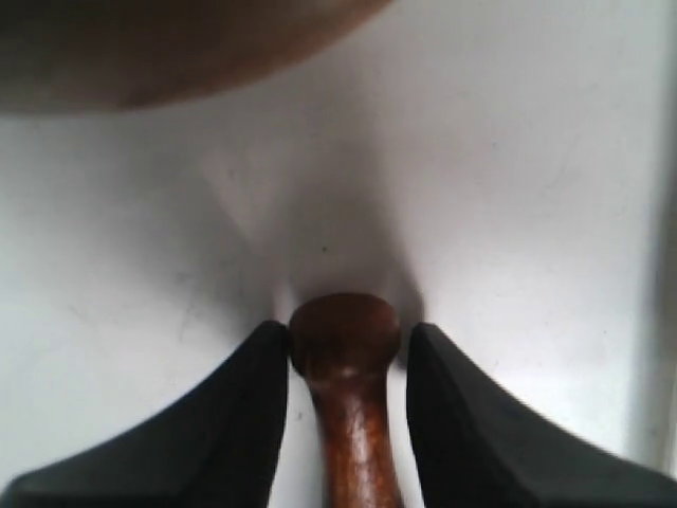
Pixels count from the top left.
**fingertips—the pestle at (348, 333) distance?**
Roughly 16 millimetres.

